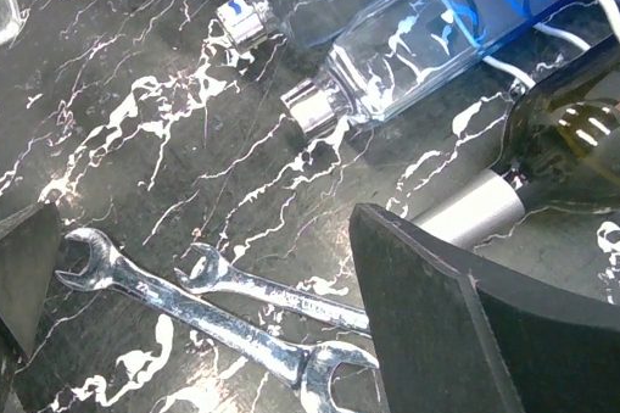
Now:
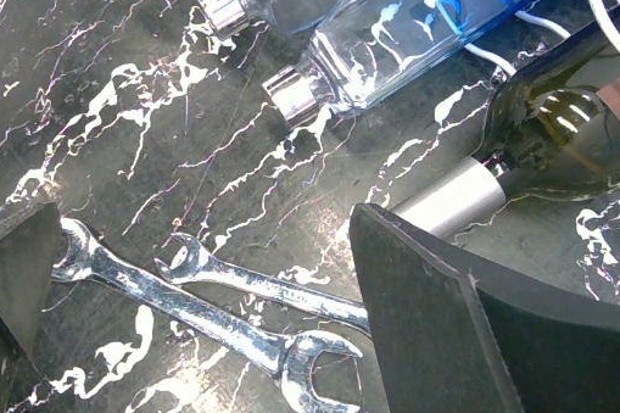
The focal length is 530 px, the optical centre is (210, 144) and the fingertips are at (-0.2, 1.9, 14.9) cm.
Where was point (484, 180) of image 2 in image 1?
[503, 192]
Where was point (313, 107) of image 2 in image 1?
[331, 120]
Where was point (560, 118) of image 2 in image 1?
[580, 131]
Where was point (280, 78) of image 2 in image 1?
[299, 91]
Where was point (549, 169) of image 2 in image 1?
[569, 182]
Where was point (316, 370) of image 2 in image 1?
[335, 381]
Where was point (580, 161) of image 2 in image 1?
[600, 174]
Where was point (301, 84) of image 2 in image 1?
[319, 97]
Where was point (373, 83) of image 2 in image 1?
[391, 95]
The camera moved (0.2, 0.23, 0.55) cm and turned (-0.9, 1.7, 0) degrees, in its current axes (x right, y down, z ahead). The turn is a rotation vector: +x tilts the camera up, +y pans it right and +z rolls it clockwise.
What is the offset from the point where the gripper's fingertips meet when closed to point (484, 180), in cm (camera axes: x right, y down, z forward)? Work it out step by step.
Same point in image 1: (503, 192)
Lens distortion: small
With the camera's turn undone = (503, 192) rotated by (0.9, -1.7, 0) degrees = (482, 183)
Disparity in y = 183 - 180 = 3 px, too small to triangulate
Depth ≈ 26.4 cm
Right of the camera ≈ 13.8 cm
Down from the camera ≈ 1.8 cm
Offset = (right, down, depth) - fingertips = (13.8, 1.8, 26.4) - (-0.2, 1.9, 14.9) = (14.0, -0.1, 11.5) cm
Is that point where the fingertips would close? no
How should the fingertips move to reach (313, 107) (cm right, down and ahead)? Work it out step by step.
Same point in image 1: (331, 120)
Lens distortion: small
With the camera's turn undone = (331, 120) rotated by (0.9, -1.7, 0) degrees = (315, 112)
Disparity in y = 112 - 107 = 5 px, too small to triangulate
Depth ≈ 30.3 cm
Right of the camera = (x - centre x) · depth / focal length = (313 - 210) · 30.3 / 530 = 5.9 cm
Down from the camera = (y - centre y) · depth / focal length = (107 - 144) · 30.3 / 530 = -2.1 cm
Offset = (right, down, depth) - fingertips = (5.9, -2.1, 30.3) - (-0.2, 1.9, 14.9) = (6.1, -4.0, 15.4) cm
Is that point where the fingertips would close? no
